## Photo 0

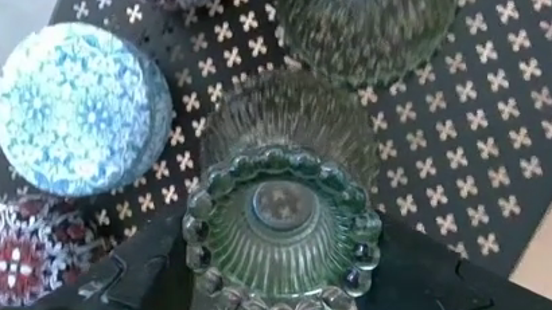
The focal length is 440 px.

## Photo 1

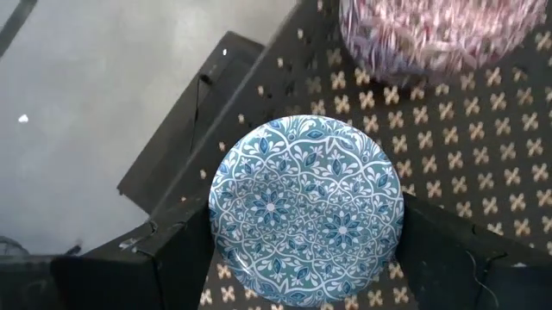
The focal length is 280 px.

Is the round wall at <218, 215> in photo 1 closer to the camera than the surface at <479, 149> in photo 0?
yes
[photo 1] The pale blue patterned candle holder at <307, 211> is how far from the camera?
about 0.084 m
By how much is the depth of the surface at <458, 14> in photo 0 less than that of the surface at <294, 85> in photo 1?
0.090 m
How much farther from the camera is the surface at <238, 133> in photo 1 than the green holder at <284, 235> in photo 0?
0.162 m
